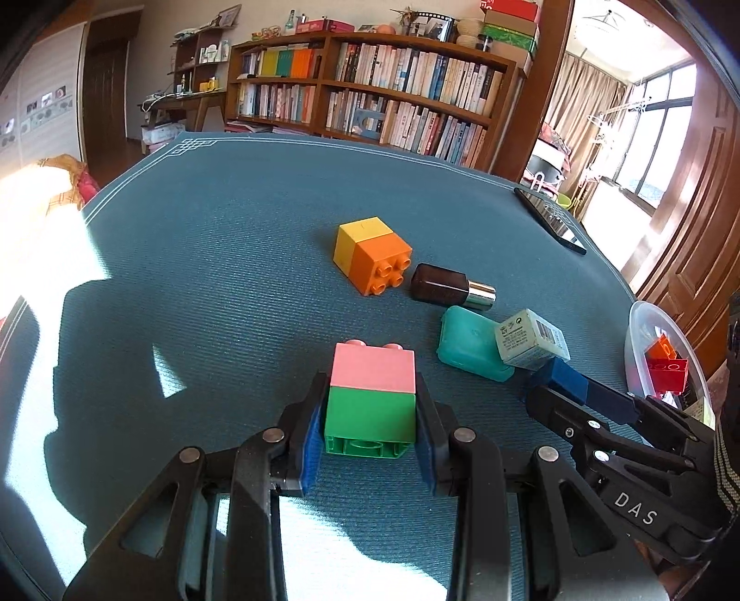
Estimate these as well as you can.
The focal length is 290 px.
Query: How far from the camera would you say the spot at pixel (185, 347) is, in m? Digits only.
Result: 0.130
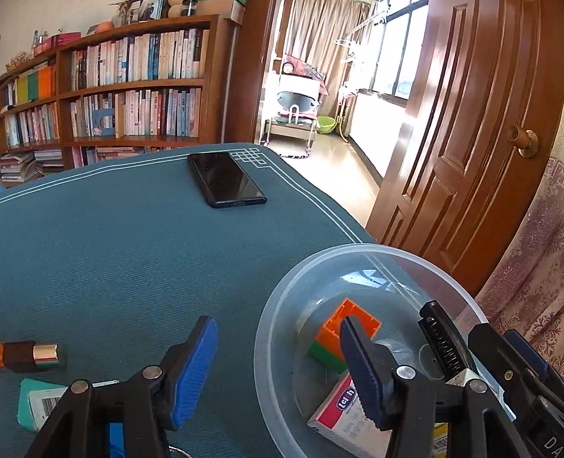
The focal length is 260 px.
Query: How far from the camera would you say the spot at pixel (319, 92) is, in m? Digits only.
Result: 4.033
